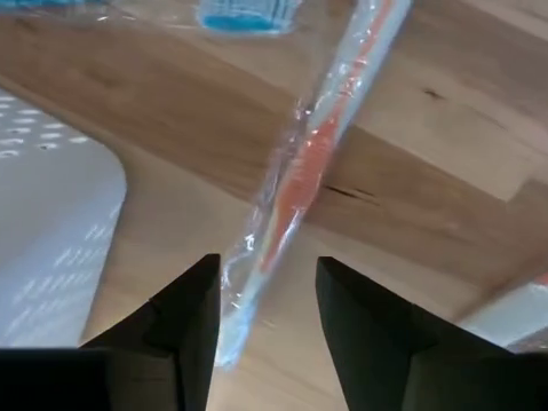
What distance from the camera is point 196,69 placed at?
12.8 centimetres

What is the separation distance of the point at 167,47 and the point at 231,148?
0.136 feet

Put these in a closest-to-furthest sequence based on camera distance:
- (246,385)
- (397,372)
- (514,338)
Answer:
1. (397,372)
2. (514,338)
3. (246,385)

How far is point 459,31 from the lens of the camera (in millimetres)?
111

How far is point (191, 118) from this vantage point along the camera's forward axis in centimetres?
13.5

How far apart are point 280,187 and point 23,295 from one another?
3.51 inches

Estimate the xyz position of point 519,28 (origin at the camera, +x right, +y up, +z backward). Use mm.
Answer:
(68, 49, -108)

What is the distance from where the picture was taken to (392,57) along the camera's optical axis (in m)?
0.116

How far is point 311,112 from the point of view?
0.126 metres

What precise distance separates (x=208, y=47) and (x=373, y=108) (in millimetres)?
59

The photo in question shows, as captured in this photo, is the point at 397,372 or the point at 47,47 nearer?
the point at 397,372

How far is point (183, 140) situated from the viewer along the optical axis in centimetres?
13.9

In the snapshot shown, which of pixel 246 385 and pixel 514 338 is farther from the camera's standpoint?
pixel 246 385

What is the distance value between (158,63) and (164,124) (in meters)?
0.022

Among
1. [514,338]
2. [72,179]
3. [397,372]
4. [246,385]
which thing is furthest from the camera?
[246,385]

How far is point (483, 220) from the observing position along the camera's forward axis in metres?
0.129

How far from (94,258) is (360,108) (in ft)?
0.388

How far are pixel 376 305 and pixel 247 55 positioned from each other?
90 millimetres

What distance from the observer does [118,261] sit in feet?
0.547

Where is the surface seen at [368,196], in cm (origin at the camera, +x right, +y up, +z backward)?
(3.3, 0.3, -13.4)

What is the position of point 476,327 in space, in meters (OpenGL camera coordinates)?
(0.075, -0.046, -0.143)

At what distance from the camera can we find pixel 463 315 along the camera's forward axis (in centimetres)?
14.3

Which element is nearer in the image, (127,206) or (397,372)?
(397,372)
